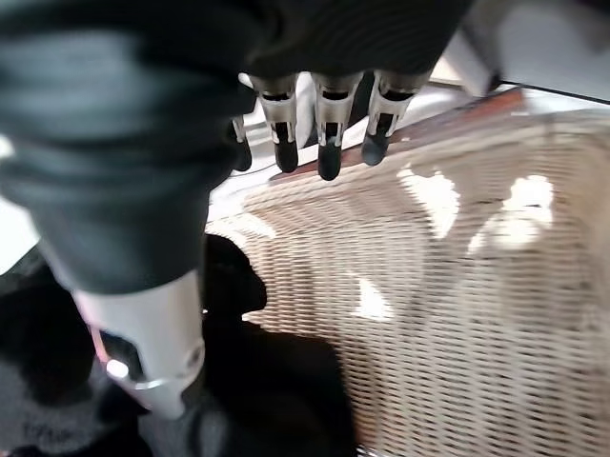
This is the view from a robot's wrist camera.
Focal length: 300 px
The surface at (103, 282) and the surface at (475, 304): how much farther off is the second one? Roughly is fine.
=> around 7 inches
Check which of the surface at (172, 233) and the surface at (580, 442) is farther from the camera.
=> the surface at (580, 442)
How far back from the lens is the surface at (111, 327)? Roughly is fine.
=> around 3 inches
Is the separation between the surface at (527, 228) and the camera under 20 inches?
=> yes
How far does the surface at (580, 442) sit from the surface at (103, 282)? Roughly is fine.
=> around 12 inches
